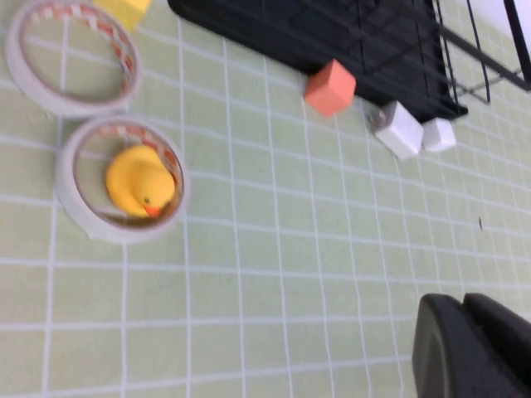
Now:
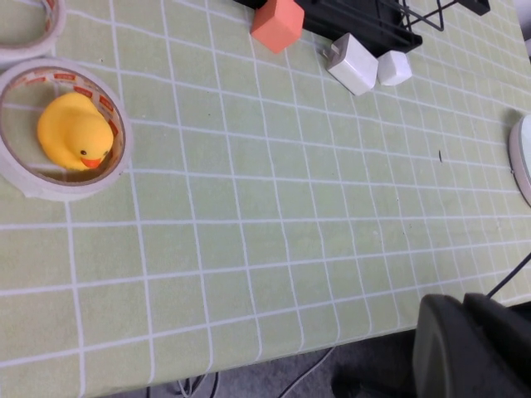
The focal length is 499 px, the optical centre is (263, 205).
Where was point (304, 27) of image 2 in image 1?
[354, 94]
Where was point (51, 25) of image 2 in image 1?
[128, 84]
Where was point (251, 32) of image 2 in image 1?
[304, 97]
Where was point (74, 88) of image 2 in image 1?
[142, 141]
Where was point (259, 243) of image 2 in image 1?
[297, 297]
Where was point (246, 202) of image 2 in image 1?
[288, 256]
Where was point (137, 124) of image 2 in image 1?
[194, 176]
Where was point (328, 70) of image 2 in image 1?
[375, 135]
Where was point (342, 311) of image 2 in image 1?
[374, 371]
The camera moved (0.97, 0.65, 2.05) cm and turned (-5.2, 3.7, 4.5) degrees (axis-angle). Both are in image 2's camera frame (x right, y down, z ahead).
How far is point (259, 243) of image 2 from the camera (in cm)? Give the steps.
Same point in image 1: (297, 297)
Lens distortion: small
With the camera's turn undone = (297, 297) rotated by (5.2, -3.7, -4.5) degrees = (270, 249)
Shift in x = 270 - 259 = 11 px
Pixels from centre = 270 - 263 = 7 px
Depth = (focal length · move right - pixels from centre · move ahead) / shift = (499 · 0.97 - 7 · 2.05) / 11 = (484.03 - 14.35) / 11 = 469.68 / 11 = 42.7 cm
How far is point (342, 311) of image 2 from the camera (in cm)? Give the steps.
Same point in image 1: (374, 371)
Lens distortion: small
With the camera's turn undone = (374, 371) rotated by (5.2, -3.7, -4.5) degrees = (349, 313)
Shift in x = 349 - 342 = 7 px, too small to triangulate
Estimated depth ≈ 48.2 cm
